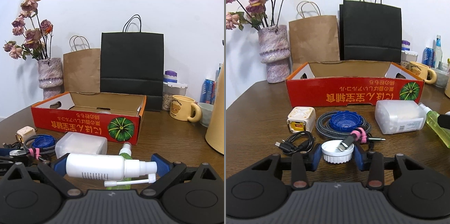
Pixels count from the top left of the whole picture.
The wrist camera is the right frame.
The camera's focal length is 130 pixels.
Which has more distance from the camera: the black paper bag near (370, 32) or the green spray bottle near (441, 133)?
When the green spray bottle near (441, 133) and the black paper bag near (370, 32) are compared by camera distance, the farther is the black paper bag.

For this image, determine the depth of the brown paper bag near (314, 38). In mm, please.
The brown paper bag near (314, 38) lies at roughly 459 millimeters from the camera.

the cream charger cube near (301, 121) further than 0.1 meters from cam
Yes.

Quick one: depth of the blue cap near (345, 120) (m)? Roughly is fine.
Relative to the camera, the blue cap near (345, 120) sits at a depth of 0.22 meters.

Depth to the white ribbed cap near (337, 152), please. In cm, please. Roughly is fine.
Relative to the camera, the white ribbed cap near (337, 152) sits at a depth of 13 centimeters.

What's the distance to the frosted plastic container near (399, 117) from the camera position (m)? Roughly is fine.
The camera sees the frosted plastic container near (399, 117) at a depth of 0.19 meters.

